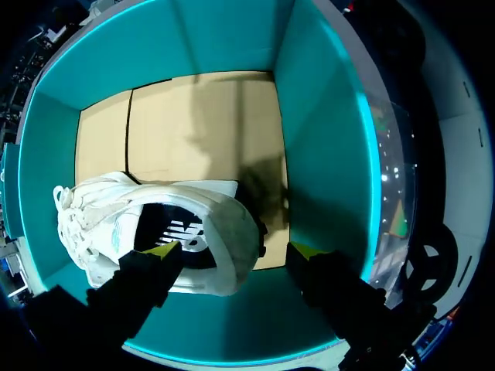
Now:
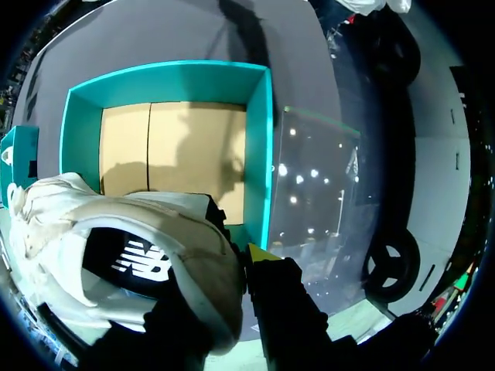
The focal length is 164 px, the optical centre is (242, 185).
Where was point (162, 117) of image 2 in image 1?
[146, 104]
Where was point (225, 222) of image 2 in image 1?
[256, 262]
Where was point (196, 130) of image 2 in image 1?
[195, 113]
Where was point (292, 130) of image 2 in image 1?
hidden
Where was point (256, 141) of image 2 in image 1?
[306, 103]
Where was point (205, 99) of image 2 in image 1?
[207, 69]
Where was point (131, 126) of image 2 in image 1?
[108, 123]
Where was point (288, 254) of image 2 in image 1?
hidden
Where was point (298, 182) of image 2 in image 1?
hidden
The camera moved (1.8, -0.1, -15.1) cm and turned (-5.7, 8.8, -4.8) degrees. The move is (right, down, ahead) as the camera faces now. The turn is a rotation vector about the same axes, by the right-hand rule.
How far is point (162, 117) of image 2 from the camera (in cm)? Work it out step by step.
Same point in image 1: (146, 104)
Lens distortion: too large to triangulate
Depth ≈ 30.3 cm
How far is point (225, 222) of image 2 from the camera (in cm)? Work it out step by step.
Same point in image 1: (256, 262)
Lens distortion: too large to triangulate
Depth ≈ 35.9 cm
